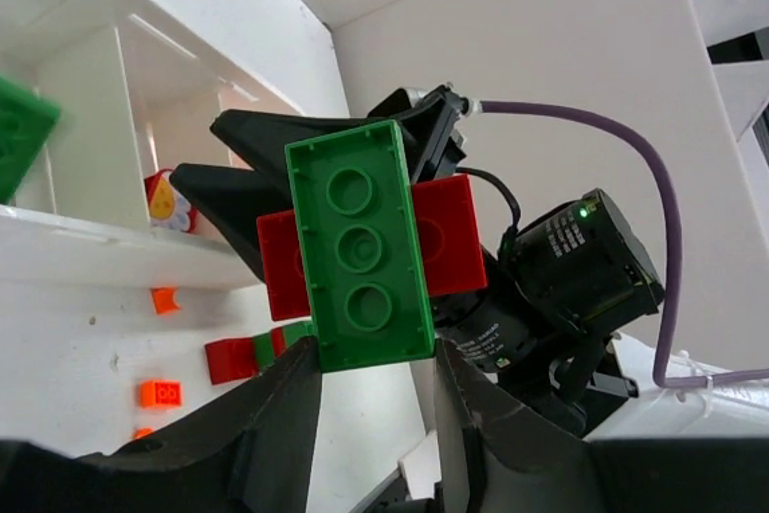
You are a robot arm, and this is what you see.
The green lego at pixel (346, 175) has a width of 3.2 centimeters.
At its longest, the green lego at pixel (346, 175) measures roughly 6.4 centimeters.
